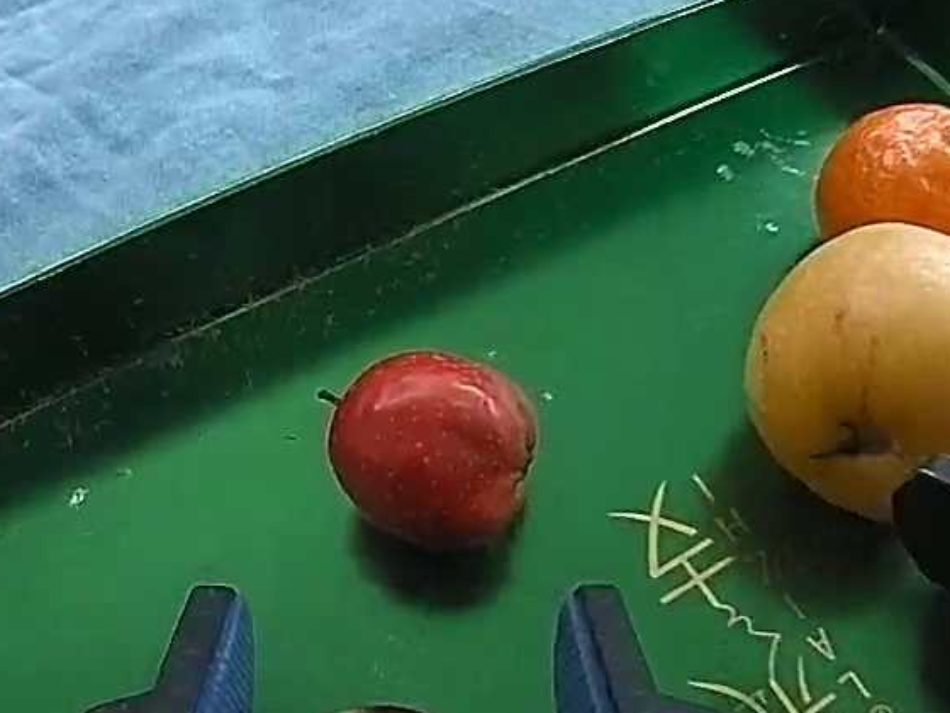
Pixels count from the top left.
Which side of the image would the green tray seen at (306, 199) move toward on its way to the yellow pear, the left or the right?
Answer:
right
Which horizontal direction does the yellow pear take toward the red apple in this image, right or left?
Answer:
left
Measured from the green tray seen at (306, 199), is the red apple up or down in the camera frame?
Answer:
down
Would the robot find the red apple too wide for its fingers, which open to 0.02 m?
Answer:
yes
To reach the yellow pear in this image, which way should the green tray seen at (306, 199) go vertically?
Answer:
down
